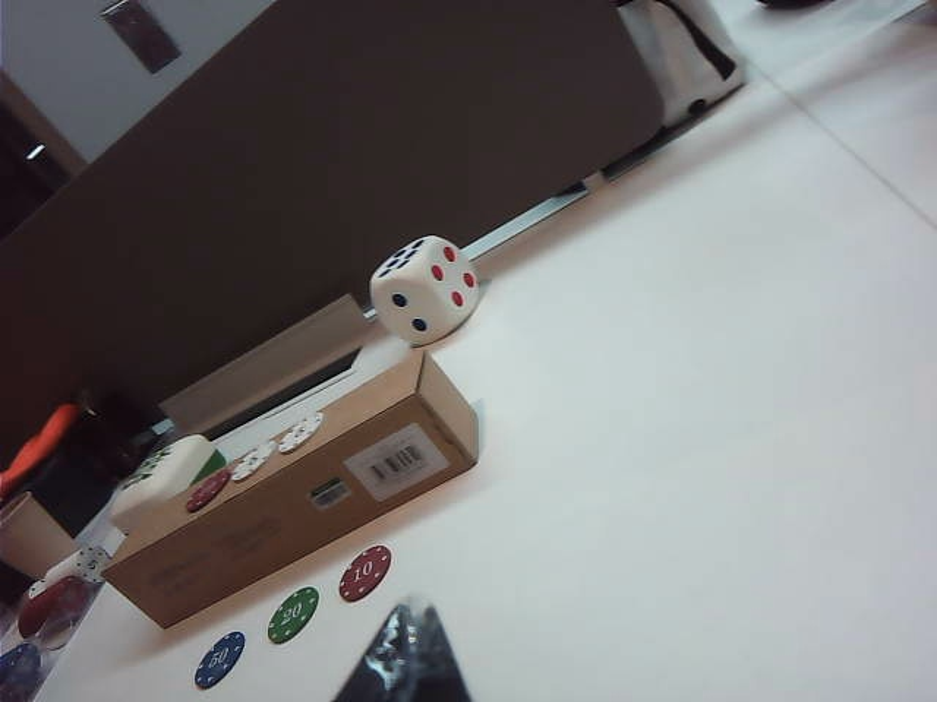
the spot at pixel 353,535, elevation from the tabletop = 0 millimetres
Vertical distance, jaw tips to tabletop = 161 millimetres
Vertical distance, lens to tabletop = 220 millimetres
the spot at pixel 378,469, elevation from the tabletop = 31 millimetres
